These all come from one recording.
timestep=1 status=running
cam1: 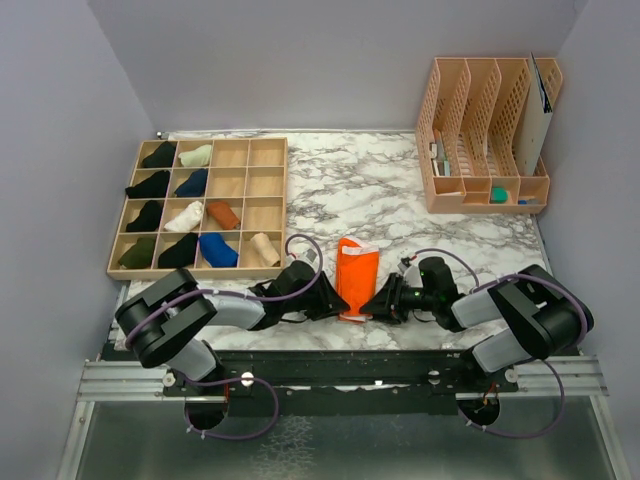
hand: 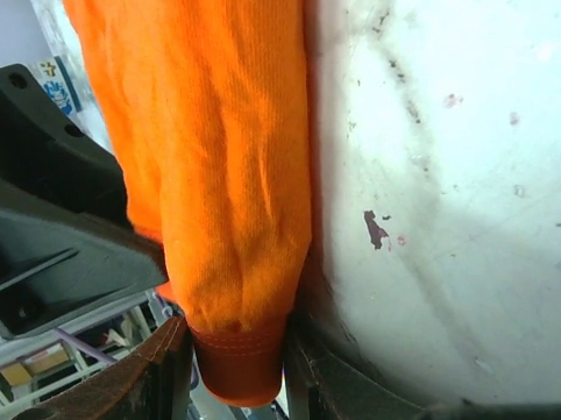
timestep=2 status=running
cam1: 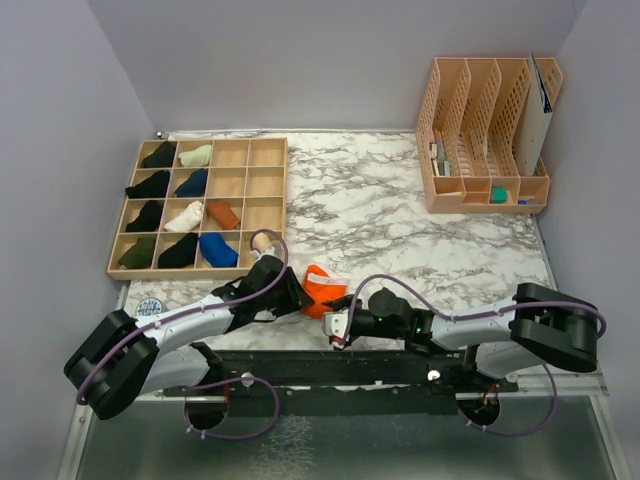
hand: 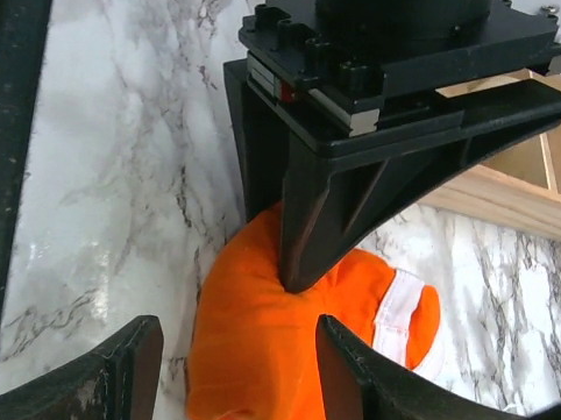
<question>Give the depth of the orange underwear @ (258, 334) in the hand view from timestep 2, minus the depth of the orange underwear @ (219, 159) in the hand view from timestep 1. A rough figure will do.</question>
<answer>8 centimetres.</answer>
